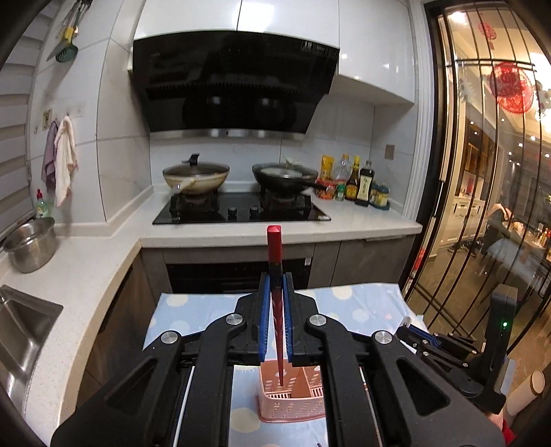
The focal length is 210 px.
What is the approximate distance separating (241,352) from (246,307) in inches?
1.11

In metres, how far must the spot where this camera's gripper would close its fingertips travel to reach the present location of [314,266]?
0.79

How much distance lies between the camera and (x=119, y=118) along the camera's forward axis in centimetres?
61.3

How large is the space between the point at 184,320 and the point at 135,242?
367mm

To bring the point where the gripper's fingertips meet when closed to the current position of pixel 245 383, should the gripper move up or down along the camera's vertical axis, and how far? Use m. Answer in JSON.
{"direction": "down", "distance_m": 0.259}

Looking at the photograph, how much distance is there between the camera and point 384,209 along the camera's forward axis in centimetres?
115.4

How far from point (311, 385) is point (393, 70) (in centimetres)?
131.7

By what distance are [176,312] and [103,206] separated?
493mm

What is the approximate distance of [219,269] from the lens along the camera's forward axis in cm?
78.3

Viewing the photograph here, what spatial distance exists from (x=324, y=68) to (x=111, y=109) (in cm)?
89.4

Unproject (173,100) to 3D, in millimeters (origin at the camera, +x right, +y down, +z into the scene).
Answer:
(-505, -605, 823)

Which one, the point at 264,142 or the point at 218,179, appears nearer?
the point at 218,179

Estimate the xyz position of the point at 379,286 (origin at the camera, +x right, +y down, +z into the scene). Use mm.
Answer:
(325, 199, 590)

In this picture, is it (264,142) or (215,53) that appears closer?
(215,53)

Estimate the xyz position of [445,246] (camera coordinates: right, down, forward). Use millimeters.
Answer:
(2429, 330, 2329)

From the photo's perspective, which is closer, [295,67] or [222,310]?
[222,310]

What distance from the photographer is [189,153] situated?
1.11 m

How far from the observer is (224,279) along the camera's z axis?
31.78 inches

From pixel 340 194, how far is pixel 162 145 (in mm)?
1100

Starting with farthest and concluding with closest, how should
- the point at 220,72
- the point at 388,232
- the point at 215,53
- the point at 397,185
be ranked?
the point at 397,185
the point at 388,232
the point at 220,72
the point at 215,53

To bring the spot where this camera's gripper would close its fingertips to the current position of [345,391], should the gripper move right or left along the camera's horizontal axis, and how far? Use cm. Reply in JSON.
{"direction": "right", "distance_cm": 1.9}

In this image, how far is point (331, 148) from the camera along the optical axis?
1291mm

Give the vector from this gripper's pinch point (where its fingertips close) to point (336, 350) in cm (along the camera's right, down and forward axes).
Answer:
(2.0, 0.7, -7.2)

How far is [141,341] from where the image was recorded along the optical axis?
55.2cm

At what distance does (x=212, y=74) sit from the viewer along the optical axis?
69.1 cm

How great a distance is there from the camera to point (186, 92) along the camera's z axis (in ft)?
2.59

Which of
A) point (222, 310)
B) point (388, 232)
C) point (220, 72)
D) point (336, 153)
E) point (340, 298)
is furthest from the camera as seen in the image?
point (336, 153)
